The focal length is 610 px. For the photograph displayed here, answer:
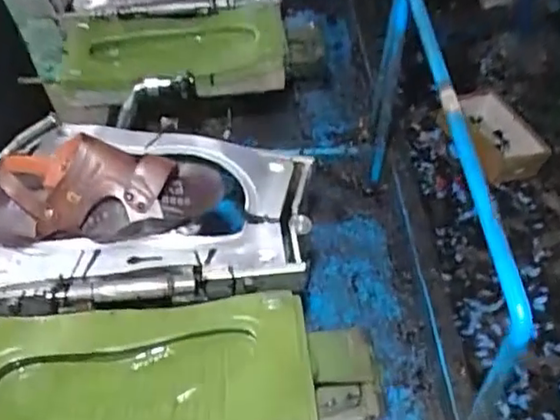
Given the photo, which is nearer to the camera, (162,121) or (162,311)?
(162,311)

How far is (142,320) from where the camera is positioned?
2.238ft

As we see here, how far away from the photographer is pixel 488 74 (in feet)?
7.338

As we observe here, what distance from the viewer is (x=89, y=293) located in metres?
0.689

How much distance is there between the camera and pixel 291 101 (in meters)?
1.149

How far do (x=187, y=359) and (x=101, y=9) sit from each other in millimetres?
648

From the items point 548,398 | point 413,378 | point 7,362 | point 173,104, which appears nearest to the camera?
point 7,362

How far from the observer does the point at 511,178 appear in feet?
6.291

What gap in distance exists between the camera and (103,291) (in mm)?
689

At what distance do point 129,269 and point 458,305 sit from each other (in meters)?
1.224

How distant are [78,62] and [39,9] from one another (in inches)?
10.24

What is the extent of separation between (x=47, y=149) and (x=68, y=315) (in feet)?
0.799

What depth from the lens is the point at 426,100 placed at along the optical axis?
197.8 centimetres

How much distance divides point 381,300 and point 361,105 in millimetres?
415

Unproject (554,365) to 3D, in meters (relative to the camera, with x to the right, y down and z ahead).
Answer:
(0.741, 0.420, 1.688)

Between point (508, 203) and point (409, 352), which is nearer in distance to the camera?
point (409, 352)

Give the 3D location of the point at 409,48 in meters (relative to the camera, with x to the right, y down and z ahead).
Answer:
(0.380, -0.473, 1.812)

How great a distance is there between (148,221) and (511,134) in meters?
1.752

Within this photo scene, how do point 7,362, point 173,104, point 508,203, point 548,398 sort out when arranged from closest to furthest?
point 7,362 → point 173,104 → point 548,398 → point 508,203

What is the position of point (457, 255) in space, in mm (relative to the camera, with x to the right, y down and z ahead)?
(549, 140, 1921)

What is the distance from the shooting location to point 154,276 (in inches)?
27.70

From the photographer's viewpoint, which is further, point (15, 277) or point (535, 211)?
point (535, 211)

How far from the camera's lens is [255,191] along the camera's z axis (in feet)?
2.720
